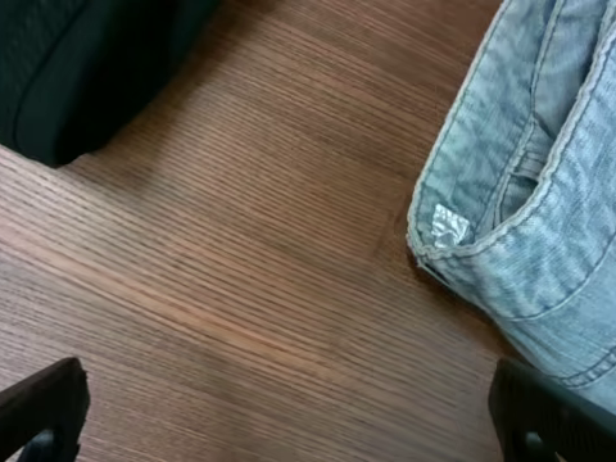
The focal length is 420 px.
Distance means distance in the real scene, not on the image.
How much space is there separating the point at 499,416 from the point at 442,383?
110 millimetres

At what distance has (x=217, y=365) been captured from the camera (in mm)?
176

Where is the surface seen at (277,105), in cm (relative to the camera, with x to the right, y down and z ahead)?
(-1.3, -5.5, 18.3)

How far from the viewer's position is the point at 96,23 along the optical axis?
11.9 cm

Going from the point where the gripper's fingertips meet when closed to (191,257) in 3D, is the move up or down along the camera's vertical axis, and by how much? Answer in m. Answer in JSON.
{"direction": "up", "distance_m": 0.023}

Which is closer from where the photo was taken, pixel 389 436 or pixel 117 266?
pixel 117 266

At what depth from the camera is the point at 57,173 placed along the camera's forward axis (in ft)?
0.537

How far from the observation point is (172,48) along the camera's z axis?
0.487 ft

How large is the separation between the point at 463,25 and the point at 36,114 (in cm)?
18.7

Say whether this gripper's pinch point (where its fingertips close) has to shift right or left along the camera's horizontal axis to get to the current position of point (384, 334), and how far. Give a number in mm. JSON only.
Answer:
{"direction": "right", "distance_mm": 39}

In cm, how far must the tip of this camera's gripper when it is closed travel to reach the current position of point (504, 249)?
9.2

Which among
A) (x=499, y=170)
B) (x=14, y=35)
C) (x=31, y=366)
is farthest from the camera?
(x=499, y=170)

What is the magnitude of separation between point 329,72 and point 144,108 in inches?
3.23

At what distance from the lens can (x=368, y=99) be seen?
0.192 metres

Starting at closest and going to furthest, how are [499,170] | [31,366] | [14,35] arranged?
[14,35] → [31,366] → [499,170]

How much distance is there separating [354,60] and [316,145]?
0.043 m

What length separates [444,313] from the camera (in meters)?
0.198

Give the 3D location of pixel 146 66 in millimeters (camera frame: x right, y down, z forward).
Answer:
(-56, -57, 142)

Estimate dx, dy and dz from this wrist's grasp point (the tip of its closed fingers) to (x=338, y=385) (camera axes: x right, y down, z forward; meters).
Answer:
(0.018, 0.035, 0.092)

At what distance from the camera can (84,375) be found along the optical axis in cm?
9.3

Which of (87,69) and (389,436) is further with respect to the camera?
(389,436)

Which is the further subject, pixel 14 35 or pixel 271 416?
pixel 271 416

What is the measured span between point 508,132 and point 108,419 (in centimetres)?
20.8

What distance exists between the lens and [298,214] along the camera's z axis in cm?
18.4

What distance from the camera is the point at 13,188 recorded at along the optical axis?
0.160 m

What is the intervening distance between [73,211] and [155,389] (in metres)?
0.081

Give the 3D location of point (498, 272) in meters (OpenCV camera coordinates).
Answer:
(0.067, 0.015, 0.148)
